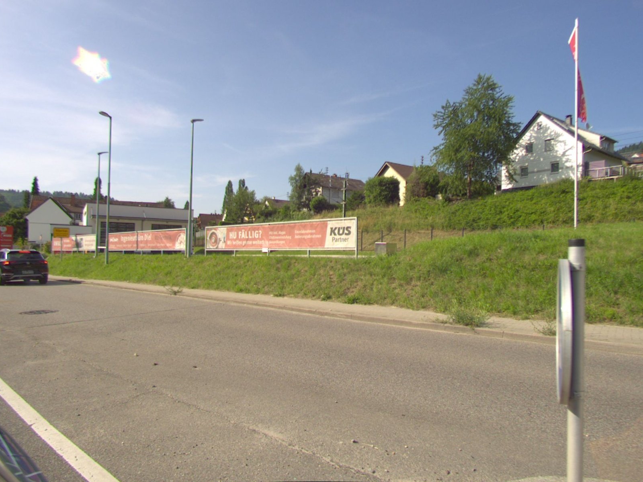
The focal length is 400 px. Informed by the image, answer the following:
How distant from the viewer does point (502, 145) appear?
4407 cm

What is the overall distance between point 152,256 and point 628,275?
1623cm

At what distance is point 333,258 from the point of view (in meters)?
11.7

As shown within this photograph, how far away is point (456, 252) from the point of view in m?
9.96

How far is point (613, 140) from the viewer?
47.0 meters

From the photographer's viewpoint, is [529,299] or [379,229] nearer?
[529,299]

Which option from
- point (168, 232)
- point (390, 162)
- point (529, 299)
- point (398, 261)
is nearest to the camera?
point (529, 299)

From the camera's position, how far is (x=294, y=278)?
11478 mm

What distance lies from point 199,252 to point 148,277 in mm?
3823

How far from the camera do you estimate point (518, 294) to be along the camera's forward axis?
805 cm

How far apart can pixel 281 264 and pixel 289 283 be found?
2.09 m

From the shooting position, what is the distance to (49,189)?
68487mm

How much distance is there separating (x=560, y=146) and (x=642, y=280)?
44.5m

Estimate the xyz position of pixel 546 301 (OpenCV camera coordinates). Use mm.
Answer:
(4280, 1119, 7657)

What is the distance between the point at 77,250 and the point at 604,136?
5281 cm

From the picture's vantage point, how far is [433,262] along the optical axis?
9958 mm

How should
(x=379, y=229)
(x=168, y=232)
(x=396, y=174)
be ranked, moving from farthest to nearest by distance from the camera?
(x=396, y=174) → (x=168, y=232) → (x=379, y=229)

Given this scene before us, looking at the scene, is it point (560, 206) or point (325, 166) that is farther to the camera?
point (325, 166)

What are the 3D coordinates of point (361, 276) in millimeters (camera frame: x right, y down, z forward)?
(1041, 889, 10391)

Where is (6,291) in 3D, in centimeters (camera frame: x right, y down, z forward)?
(-650, 101, 823)

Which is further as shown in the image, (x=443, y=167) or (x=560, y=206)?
(x=443, y=167)

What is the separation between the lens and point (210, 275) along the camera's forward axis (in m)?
12.8

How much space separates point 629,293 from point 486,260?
2.85m
